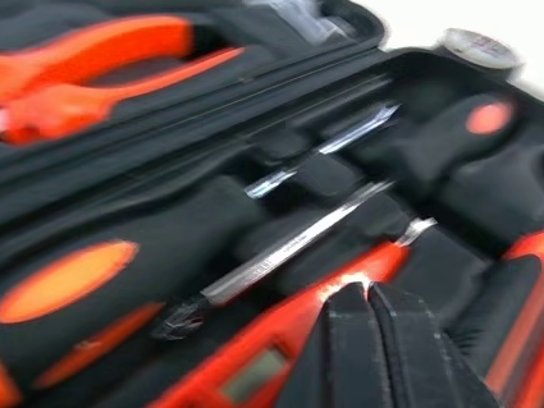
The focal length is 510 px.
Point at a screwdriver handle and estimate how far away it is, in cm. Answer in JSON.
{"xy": [58, 313], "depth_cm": 10.6}
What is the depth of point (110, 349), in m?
0.116
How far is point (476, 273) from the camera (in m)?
0.145
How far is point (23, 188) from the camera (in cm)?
12.1
